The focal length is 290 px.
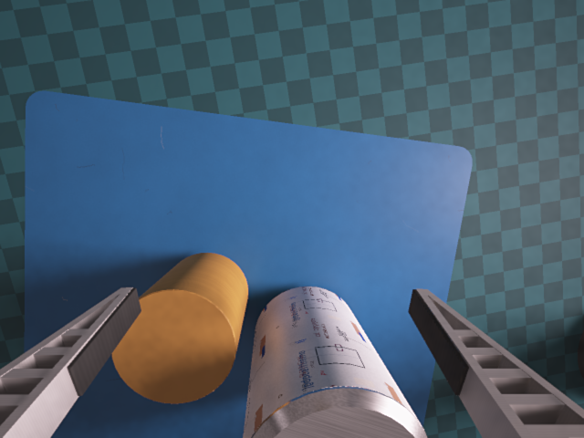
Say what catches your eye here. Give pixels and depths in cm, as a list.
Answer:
- cylinder (185, 331): 13.3 cm
- can (320, 375): 11.0 cm

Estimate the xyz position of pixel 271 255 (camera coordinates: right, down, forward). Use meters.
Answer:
(-0.015, 0.025, 0.203)

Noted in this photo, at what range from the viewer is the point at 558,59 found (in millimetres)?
200

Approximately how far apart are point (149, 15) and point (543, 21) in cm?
26.1

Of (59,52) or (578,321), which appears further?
(578,321)

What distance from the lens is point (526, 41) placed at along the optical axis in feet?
0.645

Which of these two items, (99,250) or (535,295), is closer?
(99,250)

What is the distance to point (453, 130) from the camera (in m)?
0.201

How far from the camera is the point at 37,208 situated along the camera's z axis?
0.618ft

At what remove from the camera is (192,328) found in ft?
0.437

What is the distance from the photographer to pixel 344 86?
192mm

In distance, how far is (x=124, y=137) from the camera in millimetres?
187

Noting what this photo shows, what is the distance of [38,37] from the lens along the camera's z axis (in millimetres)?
176

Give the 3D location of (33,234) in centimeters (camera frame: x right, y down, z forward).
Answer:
(-17.1, 1.0, 19.0)

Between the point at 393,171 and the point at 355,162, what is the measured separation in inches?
1.11

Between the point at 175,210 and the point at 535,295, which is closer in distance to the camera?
the point at 175,210

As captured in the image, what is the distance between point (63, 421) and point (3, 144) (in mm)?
196

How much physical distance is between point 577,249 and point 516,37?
0.532 ft
